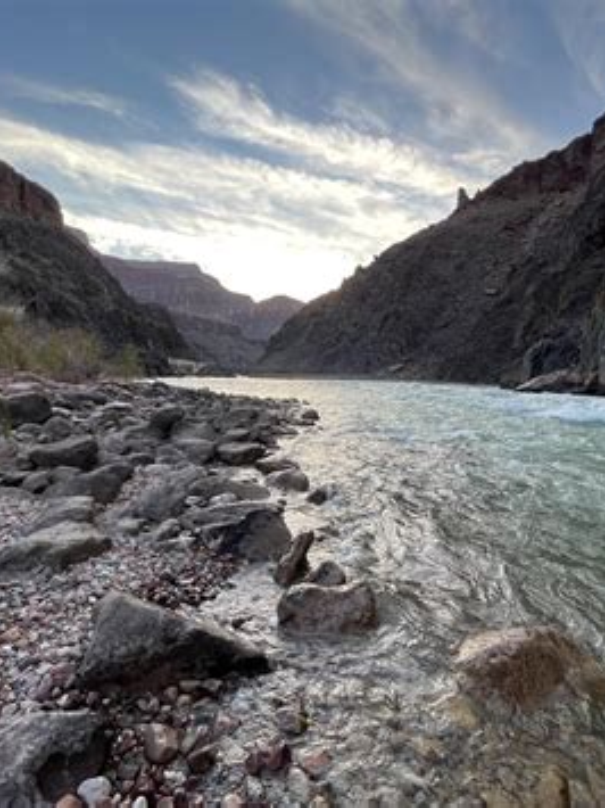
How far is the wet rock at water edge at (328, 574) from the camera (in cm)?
438.3
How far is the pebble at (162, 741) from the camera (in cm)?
239.3
